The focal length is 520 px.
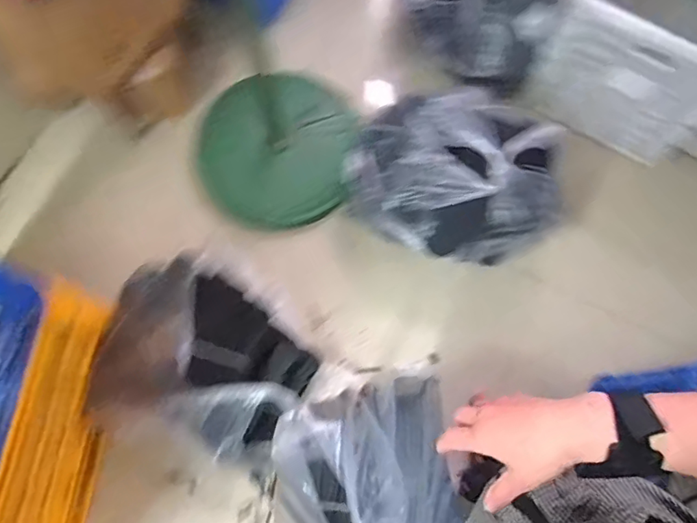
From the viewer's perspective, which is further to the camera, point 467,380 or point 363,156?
point 467,380

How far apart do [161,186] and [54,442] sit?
63.9cm

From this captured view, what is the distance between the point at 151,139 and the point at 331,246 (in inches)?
20.80

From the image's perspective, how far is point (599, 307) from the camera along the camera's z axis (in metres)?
1.180

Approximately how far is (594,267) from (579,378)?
0.921 feet

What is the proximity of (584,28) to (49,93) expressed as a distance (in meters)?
1.149

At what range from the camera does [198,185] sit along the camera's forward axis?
1299 mm

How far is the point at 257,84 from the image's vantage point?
3.857 ft

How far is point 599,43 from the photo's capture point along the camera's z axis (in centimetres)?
106.6

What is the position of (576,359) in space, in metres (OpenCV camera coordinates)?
(0.548, 0.237, 1.230)

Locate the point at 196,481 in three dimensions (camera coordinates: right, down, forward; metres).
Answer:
(-0.325, 0.473, 1.099)

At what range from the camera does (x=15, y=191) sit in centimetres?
131.4

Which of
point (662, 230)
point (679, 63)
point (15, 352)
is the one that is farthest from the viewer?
point (662, 230)

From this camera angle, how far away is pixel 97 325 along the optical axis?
1.005m

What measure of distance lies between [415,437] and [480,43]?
86.0cm

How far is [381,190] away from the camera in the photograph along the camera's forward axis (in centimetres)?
109.4

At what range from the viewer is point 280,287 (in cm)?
115.4

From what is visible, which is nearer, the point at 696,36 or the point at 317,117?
the point at 317,117

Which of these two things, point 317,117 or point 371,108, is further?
point 371,108

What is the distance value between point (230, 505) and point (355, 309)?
0.503 metres

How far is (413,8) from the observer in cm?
120.5

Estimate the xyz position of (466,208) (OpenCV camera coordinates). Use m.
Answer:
(0.239, -0.106, 1.053)

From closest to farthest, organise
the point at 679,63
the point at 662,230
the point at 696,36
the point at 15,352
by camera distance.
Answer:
1. the point at 15,352
2. the point at 679,63
3. the point at 662,230
4. the point at 696,36
